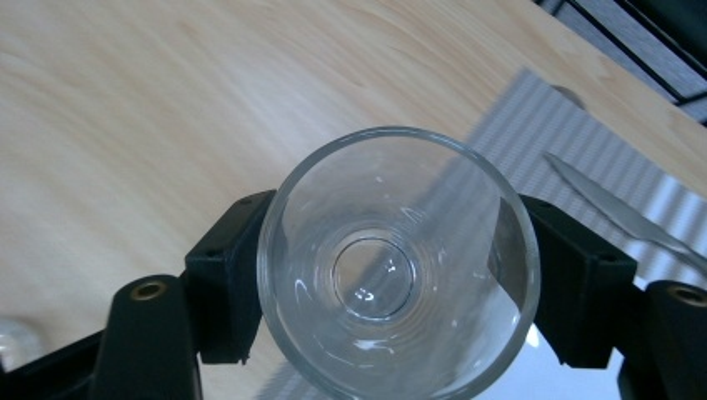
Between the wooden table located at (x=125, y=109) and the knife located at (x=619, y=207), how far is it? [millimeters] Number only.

385

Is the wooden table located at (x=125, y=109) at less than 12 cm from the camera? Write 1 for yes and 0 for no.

0

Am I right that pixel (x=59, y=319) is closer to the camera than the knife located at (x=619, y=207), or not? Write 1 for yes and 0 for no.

1

